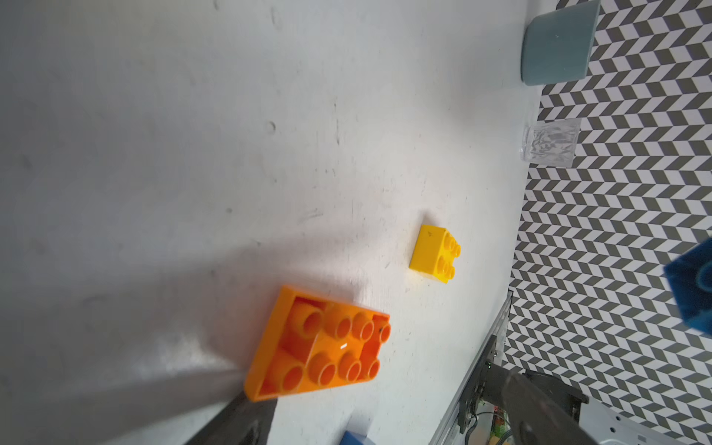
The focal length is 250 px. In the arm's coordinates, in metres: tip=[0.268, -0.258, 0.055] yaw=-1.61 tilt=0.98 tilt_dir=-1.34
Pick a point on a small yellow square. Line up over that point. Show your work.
Small yellow square: pixel (436, 251)
Spot straight below the gripper: (354, 366)
Gap right in the image ≈ 0.092 m
Gap up in the image ≈ 0.023 m
Image right, in the arm's axes = (cos(yaw), sin(yaw)) = (cos(-1.61), sin(-1.61)) = (-0.039, -0.999)
Image up, in the arm's axes = (-sin(yaw), cos(yaw)) = (0.999, -0.039)
Move = gap right × image right + gap up × image up = 0.092 × (-0.039, -0.999) + 0.023 × (0.999, -0.039) = (0.019, -0.093) m
New position = tip + move = (0.268, -0.258) + (0.019, -0.093) = (0.287, -0.351) m
Distance to move = √(0.019² + (-0.093)²) = 0.095 m
Already lined up (within 0.02 m)? 0.095 ≥ 0.02, so no
